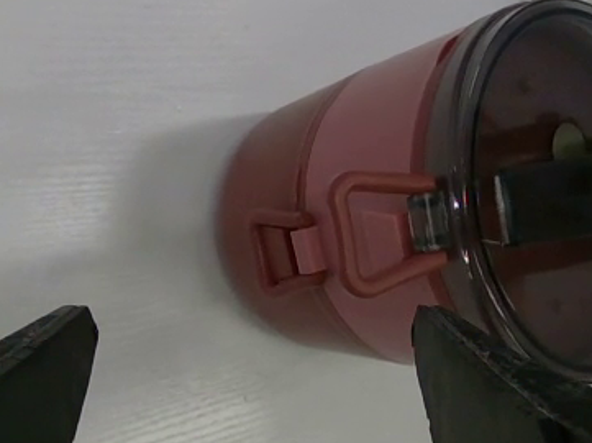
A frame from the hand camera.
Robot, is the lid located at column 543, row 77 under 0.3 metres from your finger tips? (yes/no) Yes.
